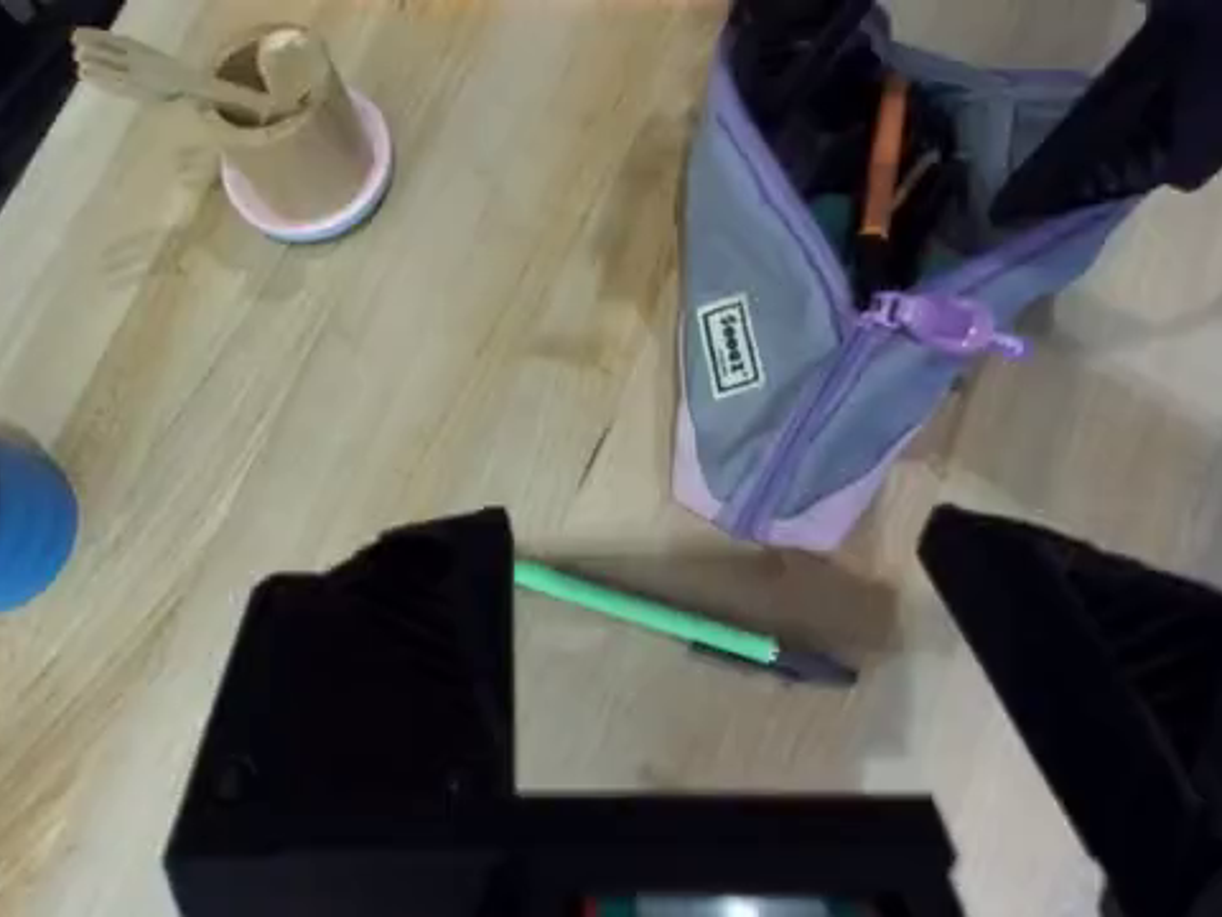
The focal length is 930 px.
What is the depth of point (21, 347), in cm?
43.5
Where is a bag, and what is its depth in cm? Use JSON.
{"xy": [815, 373], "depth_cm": 31.7}
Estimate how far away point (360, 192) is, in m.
0.421
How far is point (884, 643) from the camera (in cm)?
37.0
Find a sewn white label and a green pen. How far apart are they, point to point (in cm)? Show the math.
Sewn white label: pixel (726, 314), depth ≈ 34.7 cm
Green pen: pixel (714, 638), depth ≈ 36.8 cm
Gap across the image ≈ 12.5 cm
Depth gap = 36.8 − 34.7 = 2.1 cm
Total distance = √(gap across the image² + depth gap²) = √(12.5² + 2.1²) = 12.7 cm
